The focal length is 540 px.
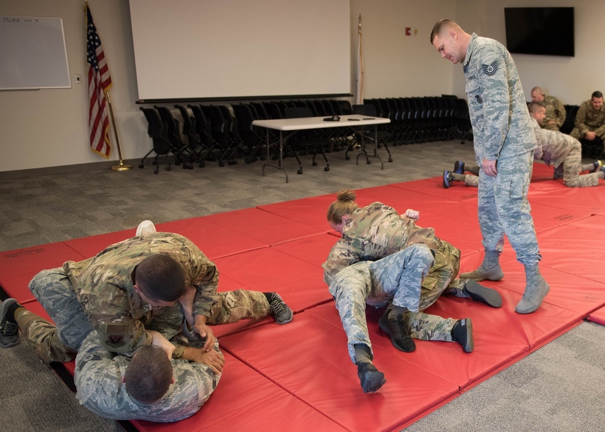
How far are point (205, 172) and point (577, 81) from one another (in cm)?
696

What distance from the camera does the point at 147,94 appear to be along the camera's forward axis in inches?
326

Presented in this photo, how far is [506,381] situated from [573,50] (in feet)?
29.4

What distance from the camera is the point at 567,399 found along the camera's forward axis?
2.57m

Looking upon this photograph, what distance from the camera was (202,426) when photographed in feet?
7.72

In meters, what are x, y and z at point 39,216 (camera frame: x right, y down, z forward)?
(-2.84, 0.00, 5.82)

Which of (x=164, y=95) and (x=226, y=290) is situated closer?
(x=226, y=290)

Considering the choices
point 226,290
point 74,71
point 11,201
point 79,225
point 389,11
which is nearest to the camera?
point 226,290

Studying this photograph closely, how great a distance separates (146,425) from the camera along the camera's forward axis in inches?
94.2

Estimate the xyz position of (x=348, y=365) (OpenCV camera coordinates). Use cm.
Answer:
(24, 77, 280)

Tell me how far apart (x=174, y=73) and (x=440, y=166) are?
442 cm

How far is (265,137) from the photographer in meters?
9.14

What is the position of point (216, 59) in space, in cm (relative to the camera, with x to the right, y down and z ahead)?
(-140, -256, 883)

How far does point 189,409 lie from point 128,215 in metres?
3.83

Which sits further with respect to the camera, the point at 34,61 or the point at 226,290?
the point at 34,61

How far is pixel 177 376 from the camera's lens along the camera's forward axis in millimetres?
2398

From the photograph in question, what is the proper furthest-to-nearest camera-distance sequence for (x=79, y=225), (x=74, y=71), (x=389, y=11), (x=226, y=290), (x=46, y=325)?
(x=389, y=11), (x=74, y=71), (x=79, y=225), (x=226, y=290), (x=46, y=325)

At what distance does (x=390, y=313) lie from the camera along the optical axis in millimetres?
2969

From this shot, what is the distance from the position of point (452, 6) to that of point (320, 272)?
9.87 metres

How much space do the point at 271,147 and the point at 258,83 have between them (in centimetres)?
114

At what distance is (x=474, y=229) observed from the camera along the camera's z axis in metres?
4.99

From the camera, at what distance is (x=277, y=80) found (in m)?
9.55

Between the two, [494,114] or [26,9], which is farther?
[26,9]
